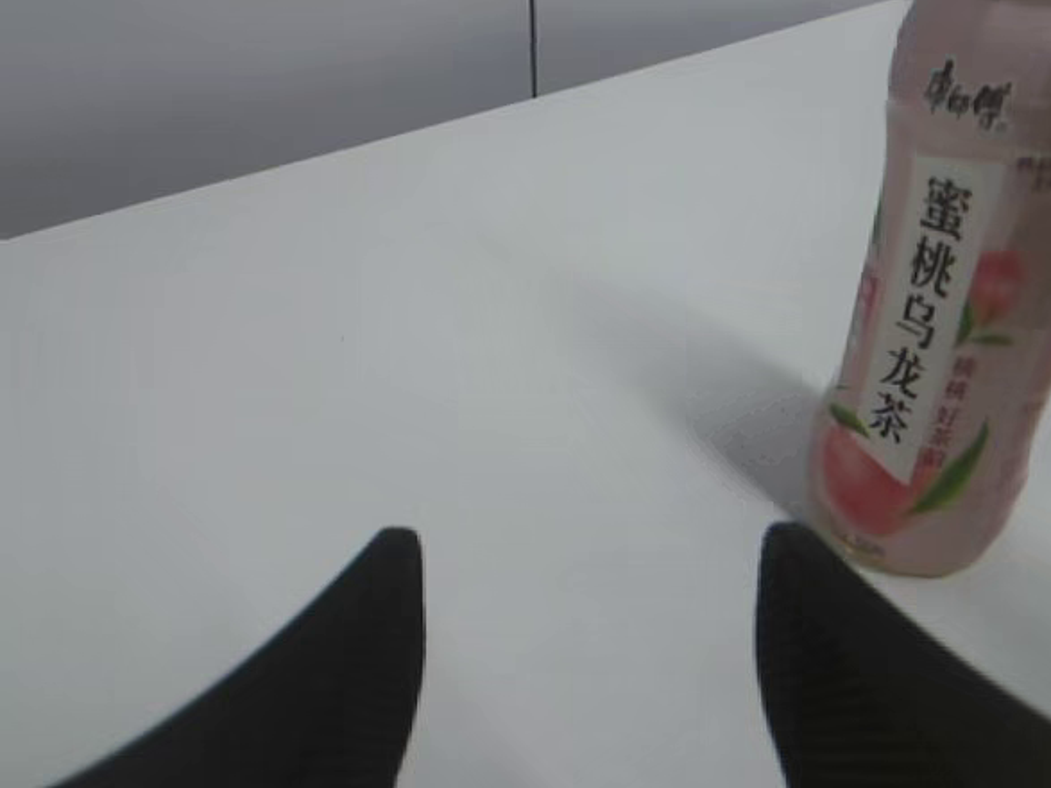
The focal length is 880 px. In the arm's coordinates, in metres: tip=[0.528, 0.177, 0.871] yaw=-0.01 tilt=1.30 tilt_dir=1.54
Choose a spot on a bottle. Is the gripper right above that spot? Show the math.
Bottle: at (976, 271)
Going straight down, the gripper lands: below the picture
Error right in the picture: about 0.098 m
Error up in the picture: about 0.111 m
Picture right, in the arm's axes = (cos(yaw), sin(yaw)) = (cos(-0.01), sin(-0.01)) = (1.000, -0.010)
Picture up, in the arm's axes = (-sin(yaw), cos(yaw)) = (0.010, 1.000)
Move = error right * picture right + error up * picture up = 0.098 * (1.000, -0.010) + 0.111 * (0.010, 1.000) = (0.099, 0.110) m
New position = tip + move = (0.528, 0.177) + (0.099, 0.110) = (0.627, 0.287) m
Length of the move = sqrt(0.099^2 + 0.110^2) = 0.148 m
Lined up (within 0.02 m)? 0.148 >= 0.02, so no
